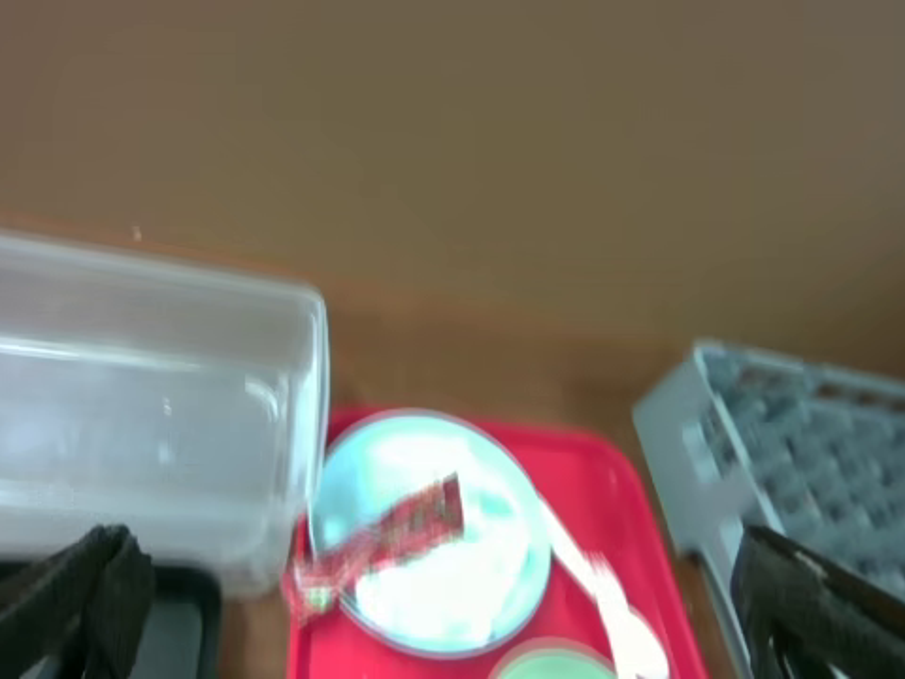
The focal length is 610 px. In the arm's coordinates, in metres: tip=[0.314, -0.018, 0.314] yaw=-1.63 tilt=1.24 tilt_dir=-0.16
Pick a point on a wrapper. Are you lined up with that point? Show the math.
Wrapper: pixel (387, 534)
Going straight down, the gripper lands: below the image
Gap right in the image: about 0.052 m
Gap up in the image: about 0.147 m
Image right, in the arm's axes = (cos(yaw), sin(yaw)) = (cos(-1.63), sin(-1.63)) = (-0.059, -0.998)
Image up, in the arm's axes = (-sin(yaw), cos(yaw)) = (0.998, -0.059)
Move = gap right * image right + gap up * image up = 0.052 * (-0.059, -0.998) + 0.147 * (0.998, -0.059) = (0.144, -0.061) m
Target = tip + move = (0.314, -0.018) + (0.144, -0.061) = (0.458, -0.079) m
Length of the move = sqrt(0.144^2 + (-0.061)^2) = 0.156 m
Lined up (within 0.02 m)? 0.156 >= 0.02, so no
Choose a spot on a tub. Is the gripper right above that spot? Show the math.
Tub: pixel (66, 415)
Going straight down, the gripper lands: below the image
Gap right in the image: about -0.179 m
Gap up in the image: about 0.223 m
Image right, in the arm's axes = (cos(yaw), sin(yaw)) = (cos(-1.63), sin(-1.63)) = (-0.059, -0.998)
Image up, in the arm's axes = (-sin(yaw), cos(yaw)) = (0.998, -0.059)
Move = gap right * image right + gap up * image up = -0.179 * (-0.059, -0.998) + 0.223 * (0.998, -0.059) = (0.233, 0.165) m
Target = tip + move = (0.314, -0.018) + (0.233, 0.165) = (0.547, 0.147) m
Length of the move = sqrt(0.233^2 + 0.165^2) = 0.286 m
Lined up (within 0.02 m)? 0.286 >= 0.02, so no
